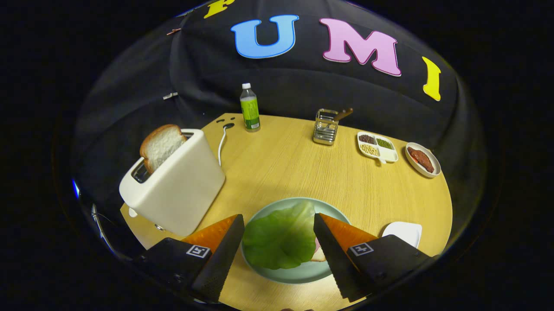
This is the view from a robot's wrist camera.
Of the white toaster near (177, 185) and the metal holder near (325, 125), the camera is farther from the metal holder.
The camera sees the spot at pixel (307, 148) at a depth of 46 cm.
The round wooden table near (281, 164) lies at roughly 40 cm from the camera.
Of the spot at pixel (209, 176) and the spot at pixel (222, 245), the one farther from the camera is the spot at pixel (209, 176).
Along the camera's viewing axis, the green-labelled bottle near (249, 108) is 48 cm out.
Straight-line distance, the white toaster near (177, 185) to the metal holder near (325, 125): 44 cm.
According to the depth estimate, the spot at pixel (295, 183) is 34 cm from the camera.
